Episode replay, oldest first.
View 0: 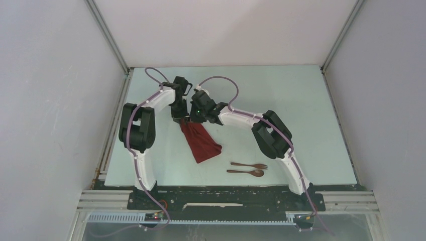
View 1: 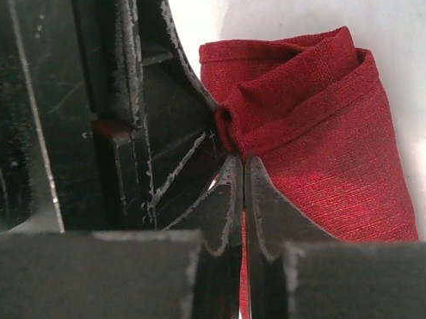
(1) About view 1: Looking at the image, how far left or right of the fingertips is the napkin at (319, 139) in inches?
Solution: right: 1.2
